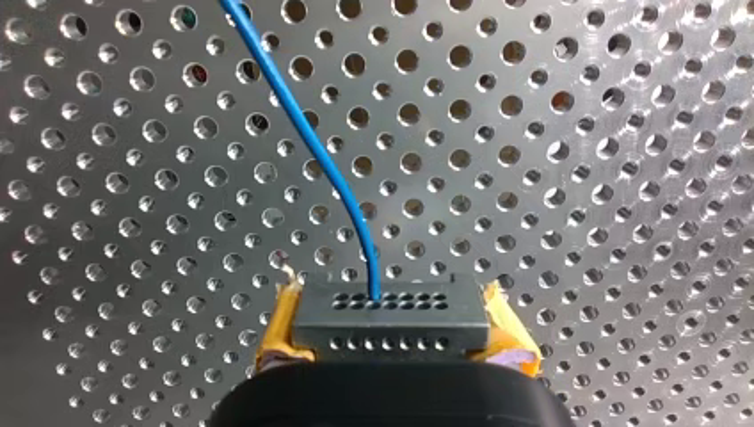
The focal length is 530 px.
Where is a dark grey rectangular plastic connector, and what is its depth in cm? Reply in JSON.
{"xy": [425, 324], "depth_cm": 10.7}
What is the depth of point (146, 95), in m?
0.206
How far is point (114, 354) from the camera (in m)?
0.255
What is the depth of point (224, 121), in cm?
21.1
